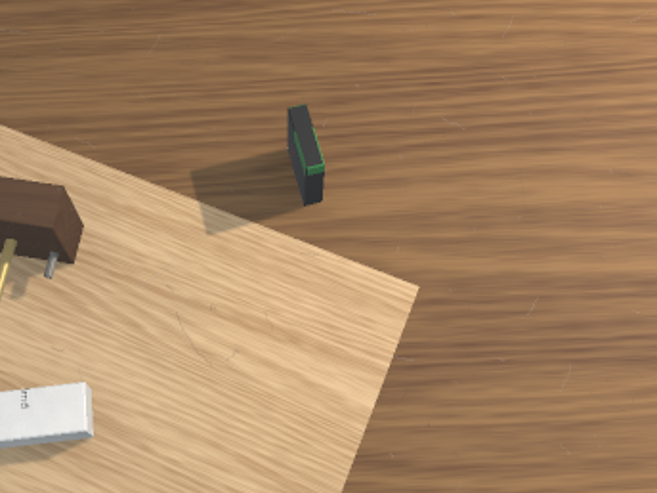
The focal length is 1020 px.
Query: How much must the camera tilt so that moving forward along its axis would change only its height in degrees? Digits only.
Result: 20
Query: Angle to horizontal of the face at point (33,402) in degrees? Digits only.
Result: 0
